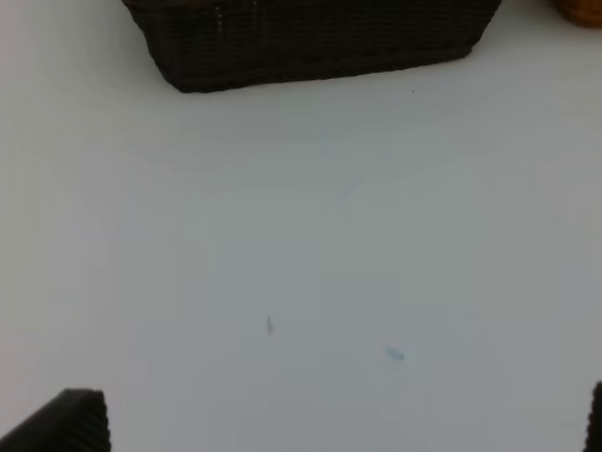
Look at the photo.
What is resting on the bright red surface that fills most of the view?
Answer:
The surface that fills most of the view is not red but a pale white or light grey.
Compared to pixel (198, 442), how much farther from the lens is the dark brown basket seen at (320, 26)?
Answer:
97 millimetres
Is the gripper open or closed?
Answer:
The gripper is open.
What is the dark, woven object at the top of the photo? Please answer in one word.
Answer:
Basket
